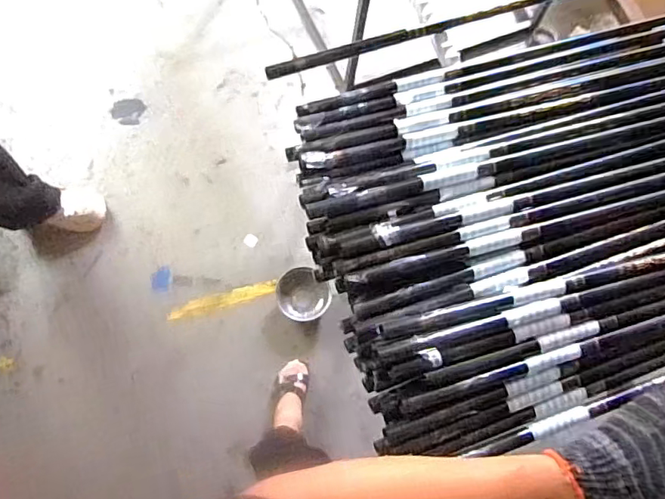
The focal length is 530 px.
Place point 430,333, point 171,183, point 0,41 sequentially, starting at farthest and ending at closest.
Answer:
point 0,41
point 171,183
point 430,333

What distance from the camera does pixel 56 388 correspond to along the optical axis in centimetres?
127.7

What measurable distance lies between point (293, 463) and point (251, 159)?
905 millimetres

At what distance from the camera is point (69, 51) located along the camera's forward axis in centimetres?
165.7

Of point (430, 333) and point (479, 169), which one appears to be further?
point (479, 169)

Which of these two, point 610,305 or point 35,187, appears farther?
point 35,187

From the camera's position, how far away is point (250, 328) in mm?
1353

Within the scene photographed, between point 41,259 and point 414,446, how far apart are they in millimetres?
1142

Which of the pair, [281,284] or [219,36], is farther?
[219,36]

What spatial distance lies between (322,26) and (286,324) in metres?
0.994

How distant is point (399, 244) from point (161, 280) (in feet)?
2.774

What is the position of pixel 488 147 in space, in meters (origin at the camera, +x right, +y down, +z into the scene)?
(0.256, -0.164, 0.902)

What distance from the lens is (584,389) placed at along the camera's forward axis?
2.566ft

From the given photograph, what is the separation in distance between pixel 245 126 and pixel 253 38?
0.329 metres

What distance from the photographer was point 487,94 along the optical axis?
963 millimetres

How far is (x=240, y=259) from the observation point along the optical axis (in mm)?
1452

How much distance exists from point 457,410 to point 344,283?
0.788ft

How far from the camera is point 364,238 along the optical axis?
0.783m

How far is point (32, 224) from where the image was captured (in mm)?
1360

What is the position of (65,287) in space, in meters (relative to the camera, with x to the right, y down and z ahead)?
(-0.715, 0.104, 1.375)

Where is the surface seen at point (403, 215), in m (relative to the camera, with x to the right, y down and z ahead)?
(0.106, -0.048, 0.810)

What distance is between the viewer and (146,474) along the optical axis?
122.3 centimetres

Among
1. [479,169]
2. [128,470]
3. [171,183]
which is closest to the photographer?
[479,169]
